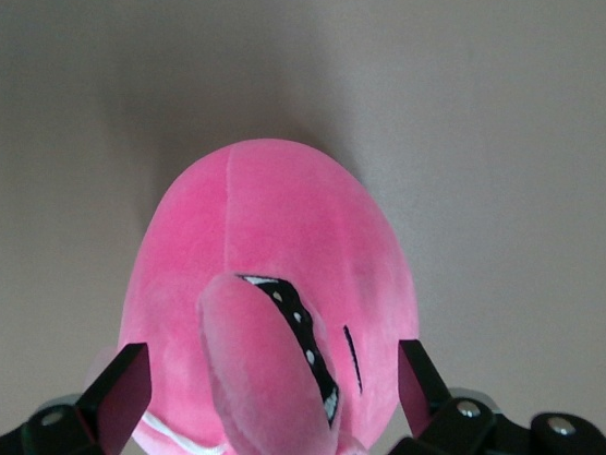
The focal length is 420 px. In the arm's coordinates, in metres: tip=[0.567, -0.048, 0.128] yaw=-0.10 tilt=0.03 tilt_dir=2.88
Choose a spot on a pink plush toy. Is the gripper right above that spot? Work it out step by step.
Pink plush toy: pixel (271, 297)
Going straight down, the gripper lands at: (274, 348)
Offset right in the picture ≈ 0.000 m
Offset up in the picture ≈ 0.022 m
Picture right, in the arm's axes = (cos(yaw), sin(yaw)) = (cos(-0.10), sin(-0.10)) = (0.995, -0.100)
Picture up, in the arm's axes = (-sin(yaw), cos(yaw)) = (0.100, 0.995)
Move = offset right · picture right + offset up · picture up = 0.000 · (0.995, -0.100) + 0.022 · (0.100, 0.995) = (0.002, 0.022) m
Goal = tip + move = (0.567, -0.048) + (0.002, 0.022) = (0.569, -0.026) m
Length of the move = √(0.002² + 0.022²) = 0.022 m
Lined up (within 0.02 m)? 0.022 ≥ 0.02, so no
